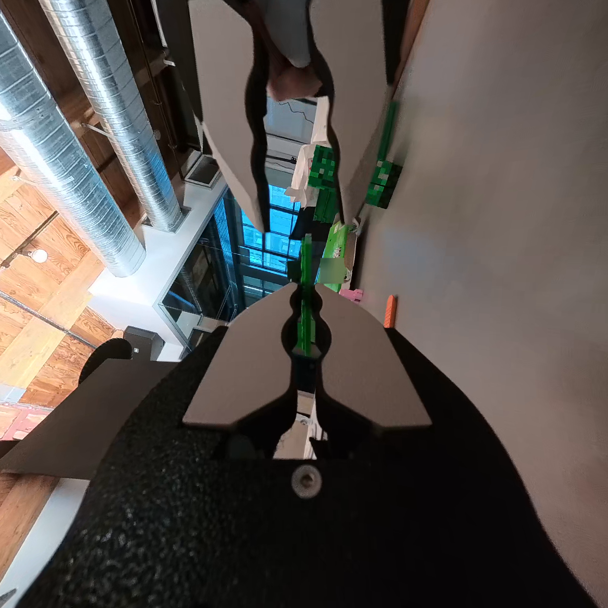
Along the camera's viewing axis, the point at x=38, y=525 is 285.3 centimeters out.
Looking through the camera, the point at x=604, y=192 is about 9.9 centimeters away.
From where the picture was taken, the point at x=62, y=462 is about 48.1 centimeters away.
